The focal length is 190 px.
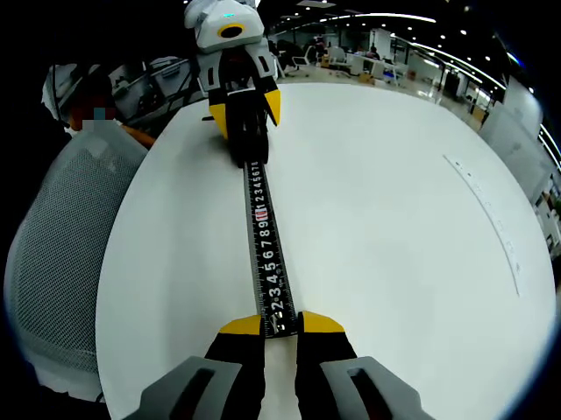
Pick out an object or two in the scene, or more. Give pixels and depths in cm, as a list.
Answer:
- blade [265,254]: 14.4 cm

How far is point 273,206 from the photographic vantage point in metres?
0.185

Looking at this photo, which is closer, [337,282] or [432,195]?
[337,282]

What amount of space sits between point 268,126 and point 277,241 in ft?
0.719

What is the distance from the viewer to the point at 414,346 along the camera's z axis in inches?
3.93

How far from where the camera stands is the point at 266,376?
0.100 m

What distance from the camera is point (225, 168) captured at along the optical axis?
0.736ft

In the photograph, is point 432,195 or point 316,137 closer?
point 432,195

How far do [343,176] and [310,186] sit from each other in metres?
0.044

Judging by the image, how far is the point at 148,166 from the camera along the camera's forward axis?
0.838ft

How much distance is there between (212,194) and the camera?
20.0cm

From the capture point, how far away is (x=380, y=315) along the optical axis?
0.121 meters

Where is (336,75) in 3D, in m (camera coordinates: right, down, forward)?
(1.128, -3.144, 2.909)

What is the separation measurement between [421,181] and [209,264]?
27.8 centimetres

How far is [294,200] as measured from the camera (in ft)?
0.614

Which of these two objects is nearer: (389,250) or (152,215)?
(389,250)

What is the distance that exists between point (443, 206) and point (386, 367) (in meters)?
0.204

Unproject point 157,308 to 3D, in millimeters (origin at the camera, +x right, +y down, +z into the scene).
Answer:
(-115, 78, 128)
